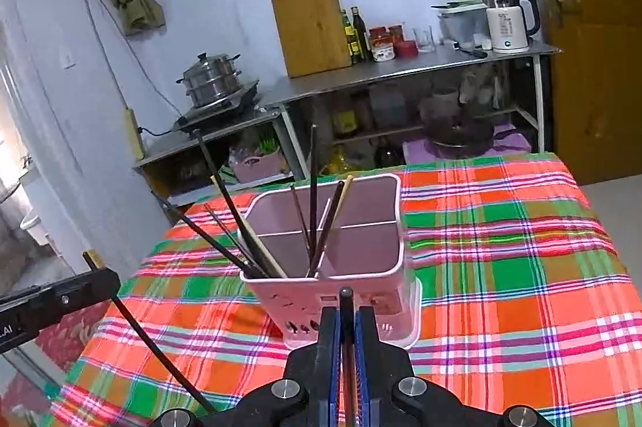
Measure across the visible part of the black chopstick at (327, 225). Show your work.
Real size ≈ 8.1 cm
Opposite edges: (312, 276), (341, 181)
Size in pixels = sqrt((341 - 312)^2 + (276 - 181)^2) = 99 px
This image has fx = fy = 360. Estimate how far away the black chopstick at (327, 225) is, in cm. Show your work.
Depth = focal length * real size / size in pixels = 360 * 8.1 / 99 = 29.5 cm
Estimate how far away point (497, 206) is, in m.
0.44
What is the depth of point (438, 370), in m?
0.29
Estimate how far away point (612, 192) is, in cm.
137.0
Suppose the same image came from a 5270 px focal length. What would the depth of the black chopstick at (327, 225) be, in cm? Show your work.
Depth = focal length * real size / size in pixels = 5270 * 8.1 / 99 = 431.2 cm
